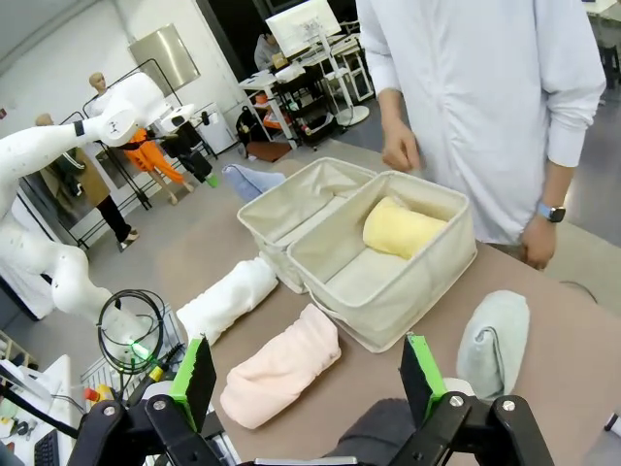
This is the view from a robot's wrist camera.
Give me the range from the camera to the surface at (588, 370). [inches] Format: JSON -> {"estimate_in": 14.9}
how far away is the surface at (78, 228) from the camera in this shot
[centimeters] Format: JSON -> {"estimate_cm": 402.5}
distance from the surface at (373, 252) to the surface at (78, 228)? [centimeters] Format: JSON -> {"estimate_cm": 464.6}
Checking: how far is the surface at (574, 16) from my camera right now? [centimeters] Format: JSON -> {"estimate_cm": 34.8}
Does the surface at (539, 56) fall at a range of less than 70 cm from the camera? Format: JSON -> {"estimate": true}
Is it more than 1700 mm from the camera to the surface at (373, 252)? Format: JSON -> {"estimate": false}
